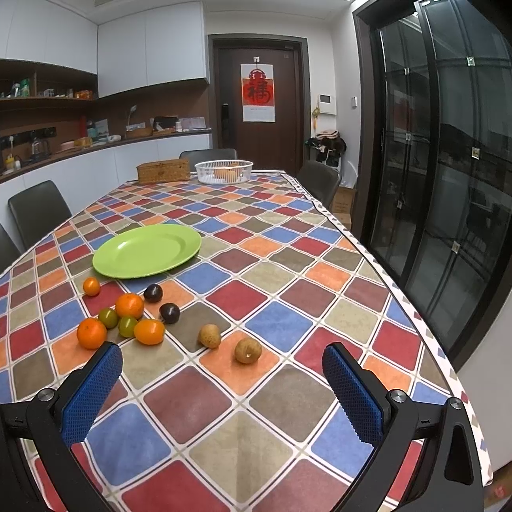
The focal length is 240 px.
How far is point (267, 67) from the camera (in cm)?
182.5
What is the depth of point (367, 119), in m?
1.388
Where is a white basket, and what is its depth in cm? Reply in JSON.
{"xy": [228, 170], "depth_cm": 94.1}
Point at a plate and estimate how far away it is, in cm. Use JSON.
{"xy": [147, 250], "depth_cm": 47.9}
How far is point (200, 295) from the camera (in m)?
0.358
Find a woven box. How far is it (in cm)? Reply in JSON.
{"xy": [174, 170], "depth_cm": 106.7}
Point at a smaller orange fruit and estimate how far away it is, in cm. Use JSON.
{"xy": [90, 332], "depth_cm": 25.6}
